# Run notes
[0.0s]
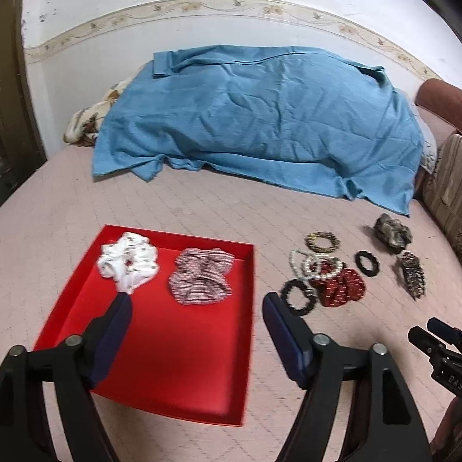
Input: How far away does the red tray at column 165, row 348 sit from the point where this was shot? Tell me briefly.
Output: About 224 mm.
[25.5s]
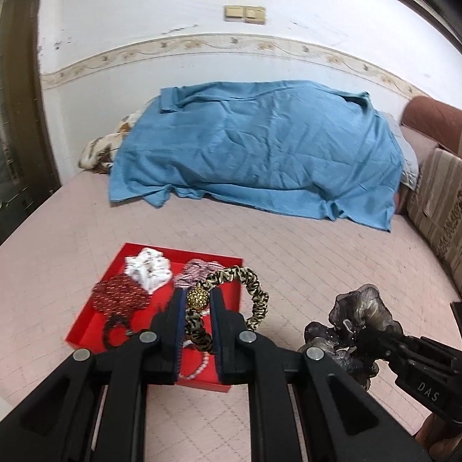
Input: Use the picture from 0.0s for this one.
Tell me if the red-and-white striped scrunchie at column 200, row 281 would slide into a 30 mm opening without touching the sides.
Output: nope
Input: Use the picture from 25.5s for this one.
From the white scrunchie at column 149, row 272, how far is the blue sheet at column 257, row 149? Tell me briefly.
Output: Roughly 440 mm in a straight line.
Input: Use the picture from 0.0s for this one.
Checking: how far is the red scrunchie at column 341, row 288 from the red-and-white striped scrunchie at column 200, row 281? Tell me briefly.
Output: approx 201 mm
